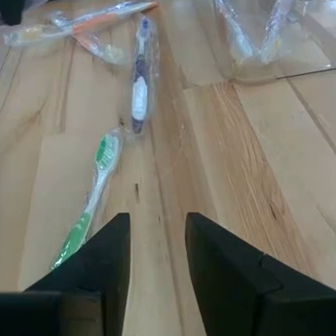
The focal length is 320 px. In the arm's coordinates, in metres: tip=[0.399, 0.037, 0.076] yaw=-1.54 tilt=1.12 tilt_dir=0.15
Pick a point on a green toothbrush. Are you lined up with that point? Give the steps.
Green toothbrush: pixel (95, 194)
Going straight down, the gripper lands at: (190, 309)
Offset right in the image: about -0.058 m
Offset up in the image: about 0.081 m
Image right, in the arm's axes = (cos(yaw), sin(yaw)) = (cos(-1.54), sin(-1.54)) = (0.031, -1.000)
Image up, in the arm's axes = (-sin(yaw), cos(yaw)) = (1.000, 0.031)
Move = offset right * image right + offset up * image up = -0.058 * (0.031, -1.000) + 0.081 * (1.000, 0.031) = (0.079, 0.061) m
New position = tip + move = (0.399, 0.037) + (0.079, 0.061) = (0.478, 0.098) m
Length of the move = sqrt(0.079^2 + 0.061^2) = 0.100 m
Lined up (within 0.02 m)? 0.100 >= 0.02, so no
